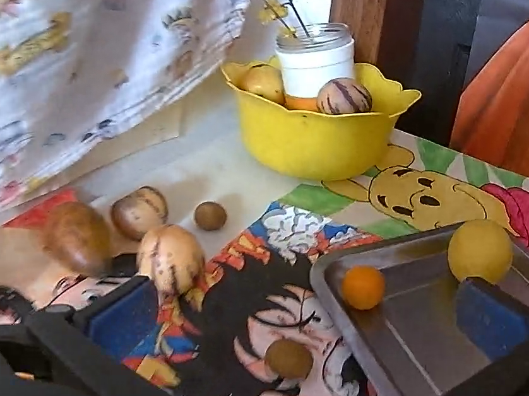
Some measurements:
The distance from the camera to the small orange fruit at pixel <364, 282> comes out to three hundred thirty-eight millimetres.
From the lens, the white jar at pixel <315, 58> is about four hundred sixty-two millimetres away.
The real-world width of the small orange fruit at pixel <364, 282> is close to thirty-three millimetres.
